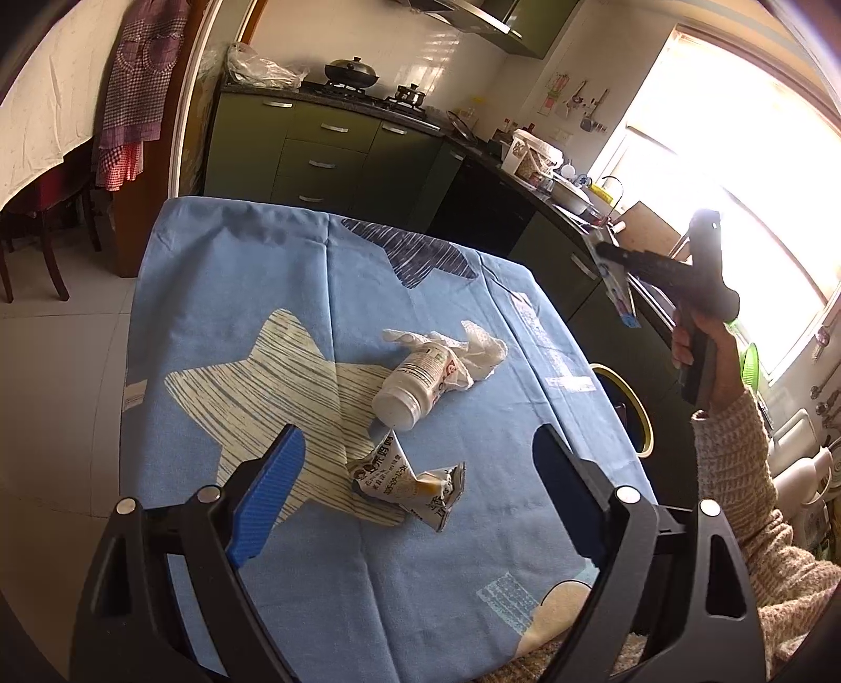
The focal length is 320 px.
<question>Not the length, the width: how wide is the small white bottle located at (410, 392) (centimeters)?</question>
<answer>About 4.3 centimeters</answer>
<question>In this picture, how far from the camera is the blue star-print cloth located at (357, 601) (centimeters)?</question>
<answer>About 16.2 centimeters</answer>
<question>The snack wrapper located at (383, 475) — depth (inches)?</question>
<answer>About 8.2 inches</answer>
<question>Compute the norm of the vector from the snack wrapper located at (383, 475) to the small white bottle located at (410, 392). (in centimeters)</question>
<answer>About 7.3 centimeters</answer>
